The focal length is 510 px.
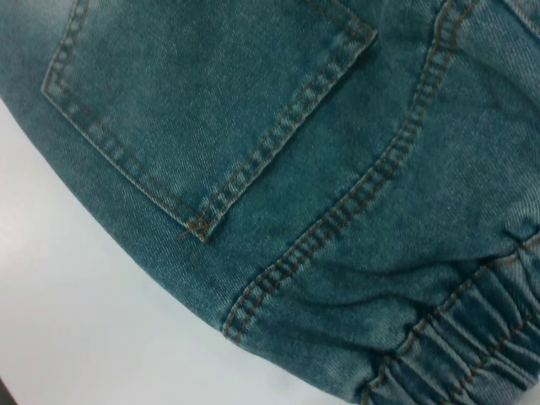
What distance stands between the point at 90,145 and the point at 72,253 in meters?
0.06

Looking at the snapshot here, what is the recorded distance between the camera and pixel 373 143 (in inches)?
8.78

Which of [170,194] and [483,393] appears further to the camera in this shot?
[170,194]

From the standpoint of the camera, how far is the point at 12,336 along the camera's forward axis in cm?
26.5

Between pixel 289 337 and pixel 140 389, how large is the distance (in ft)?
0.26

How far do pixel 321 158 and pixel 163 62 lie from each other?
95mm

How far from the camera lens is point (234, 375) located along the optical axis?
0.769 ft

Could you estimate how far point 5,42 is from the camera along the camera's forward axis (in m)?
0.28

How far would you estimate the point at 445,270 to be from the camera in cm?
20.9

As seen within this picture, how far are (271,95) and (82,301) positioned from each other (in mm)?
138

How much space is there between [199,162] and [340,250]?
79 millimetres

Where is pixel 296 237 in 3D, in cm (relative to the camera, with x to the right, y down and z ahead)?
(0.9, 1.5, 22.6)

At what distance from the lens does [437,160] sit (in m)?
0.21

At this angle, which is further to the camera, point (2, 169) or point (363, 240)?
point (2, 169)

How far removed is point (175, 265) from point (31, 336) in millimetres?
89

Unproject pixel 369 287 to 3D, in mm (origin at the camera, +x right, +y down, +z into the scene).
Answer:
(40, 35, 215)

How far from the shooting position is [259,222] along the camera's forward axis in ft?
0.76

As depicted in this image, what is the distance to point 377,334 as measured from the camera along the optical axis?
0.21 m

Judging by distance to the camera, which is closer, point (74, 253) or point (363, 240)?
point (363, 240)

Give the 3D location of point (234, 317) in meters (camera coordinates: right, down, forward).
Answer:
(-0.018, 0.050, 0.225)

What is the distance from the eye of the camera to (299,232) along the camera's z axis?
226mm
